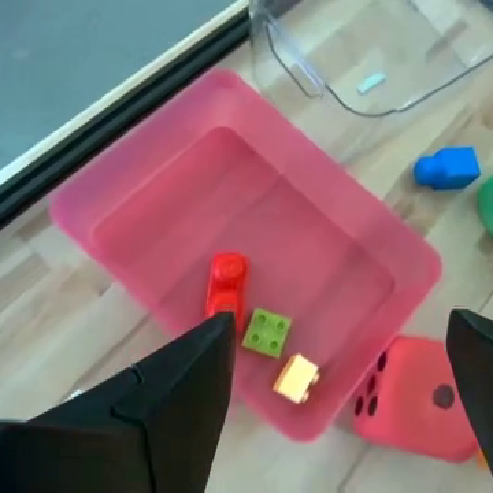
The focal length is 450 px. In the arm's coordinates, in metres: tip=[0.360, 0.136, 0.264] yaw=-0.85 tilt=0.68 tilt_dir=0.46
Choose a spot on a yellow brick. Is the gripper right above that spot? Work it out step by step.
Yellow brick: at (297, 377)
Spot straight below the gripper: (251, 372)
Offset right in the picture ≈ 0.034 m
Offset up in the picture ≈ -0.004 m
Picture right, in the arm's axes = (cos(yaw), sin(yaw)) = (cos(-0.85), sin(-0.85)) = (0.660, -0.751)
Picture up, in the arm's axes = (-sin(yaw), cos(yaw)) = (0.751, 0.660)
Move = offset right × picture right + offset up × picture up = 0.034 × (0.660, -0.751) + (-0.004) × (0.751, 0.660) = (0.019, -0.028) m
New position = tip + move = (0.360, 0.136) + (0.019, -0.028) = (0.379, 0.108) m
Distance to move = √(0.019² + (-0.028)²) = 0.034 m
Lined up (within 0.02 m)? 0.034 ≥ 0.02, so no
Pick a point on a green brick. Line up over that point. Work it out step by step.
Green brick: at (267, 330)
Spot straight below the gripper: (251, 372)
Offset right in the picture ≈ 0.011 m
Offset up in the picture ≈ 0.032 m
Picture right, in the arm's axes = (cos(yaw), sin(yaw)) = (cos(-0.85), sin(-0.85)) = (0.660, -0.751)
Picture up, in the arm's axes = (-sin(yaw), cos(yaw)) = (0.751, 0.660)
Move = offset right × picture right + offset up × picture up = 0.011 × (0.660, -0.751) + 0.032 × (0.751, 0.660) = (0.031, 0.013) m
New position = tip + move = (0.360, 0.136) + (0.031, 0.013) = (0.391, 0.149) m
Distance to move = √(0.031² + 0.013²) = 0.034 m
Lined up already (within 0.02 m)? 0.034 ≥ 0.02, so no
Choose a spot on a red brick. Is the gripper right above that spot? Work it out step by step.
Red brick: at (228, 280)
Spot straight below the gripper: (251, 372)
Offset right in the picture ≈ -0.024 m
Offset up in the picture ≈ 0.069 m
Picture right, in the arm's axes = (cos(yaw), sin(yaw)) = (cos(-0.85), sin(-0.85)) = (0.660, -0.751)
Picture up, in the arm's axes = (-sin(yaw), cos(yaw)) = (0.751, 0.660)
Move = offset right × picture right + offset up × picture up = -0.024 × (0.660, -0.751) + 0.069 × (0.751, 0.660) = (0.036, 0.064) m
New position = tip + move = (0.360, 0.136) + (0.036, 0.064) = (0.396, 0.200) m
Distance to move = √(0.036² + 0.064²) = 0.073 m
Lined up (within 0.02 m)? 0.073 ≥ 0.02, so no
